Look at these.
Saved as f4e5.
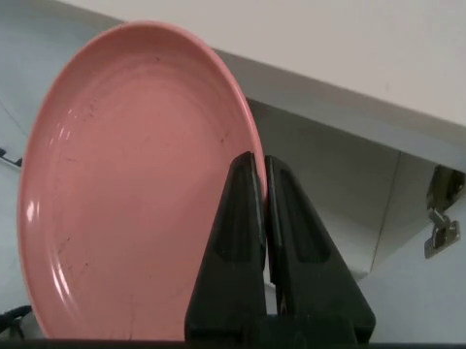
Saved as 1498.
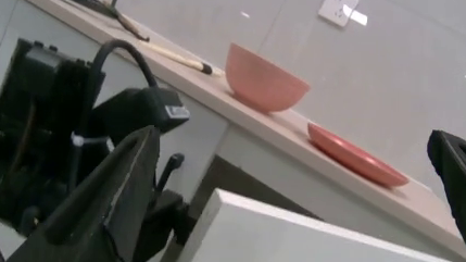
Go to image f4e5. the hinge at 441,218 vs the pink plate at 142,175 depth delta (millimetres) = 160
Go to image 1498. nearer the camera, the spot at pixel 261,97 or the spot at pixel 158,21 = spot at pixel 261,97
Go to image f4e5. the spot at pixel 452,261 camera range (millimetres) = 292
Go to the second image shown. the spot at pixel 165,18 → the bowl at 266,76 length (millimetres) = 742
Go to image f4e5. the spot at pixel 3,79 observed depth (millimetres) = 498
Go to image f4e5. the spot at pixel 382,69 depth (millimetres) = 275
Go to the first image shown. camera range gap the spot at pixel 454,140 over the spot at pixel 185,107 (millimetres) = 78
